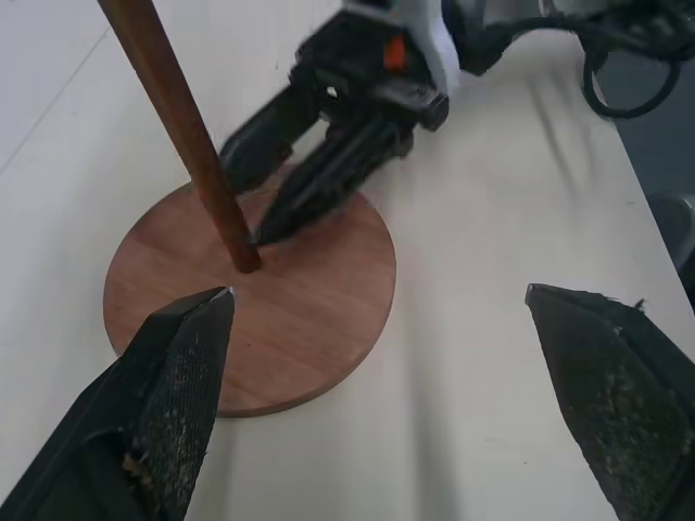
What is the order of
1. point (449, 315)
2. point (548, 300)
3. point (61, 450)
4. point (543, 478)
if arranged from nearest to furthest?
point (61, 450) → point (548, 300) → point (543, 478) → point (449, 315)

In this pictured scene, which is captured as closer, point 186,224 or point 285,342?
point 285,342

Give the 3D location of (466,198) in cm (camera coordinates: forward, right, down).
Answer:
(24.1, 6.7, -3.6)

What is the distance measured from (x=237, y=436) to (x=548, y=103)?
0.896 ft

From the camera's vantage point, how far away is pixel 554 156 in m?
0.256

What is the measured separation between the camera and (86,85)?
12.63 inches

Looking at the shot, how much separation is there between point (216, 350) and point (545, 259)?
0.592 ft

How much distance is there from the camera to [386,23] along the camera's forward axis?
6.90 inches

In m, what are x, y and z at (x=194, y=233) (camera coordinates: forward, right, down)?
(0.221, -0.079, -0.015)

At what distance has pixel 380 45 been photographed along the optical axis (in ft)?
0.578

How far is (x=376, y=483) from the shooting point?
16.4 centimetres

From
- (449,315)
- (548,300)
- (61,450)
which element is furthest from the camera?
(449,315)

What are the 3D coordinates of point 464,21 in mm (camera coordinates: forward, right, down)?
(188, 52, -107)

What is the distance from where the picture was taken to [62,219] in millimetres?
244

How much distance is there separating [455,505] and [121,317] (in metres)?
0.164

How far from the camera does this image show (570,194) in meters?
0.239

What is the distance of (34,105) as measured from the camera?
0.310 m

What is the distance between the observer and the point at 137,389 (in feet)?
0.205

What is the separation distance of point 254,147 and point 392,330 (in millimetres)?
105

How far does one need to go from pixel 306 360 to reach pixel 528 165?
174 mm

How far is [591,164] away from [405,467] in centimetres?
20.2

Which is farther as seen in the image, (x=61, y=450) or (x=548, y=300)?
(x=548, y=300)

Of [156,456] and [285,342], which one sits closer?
[156,456]
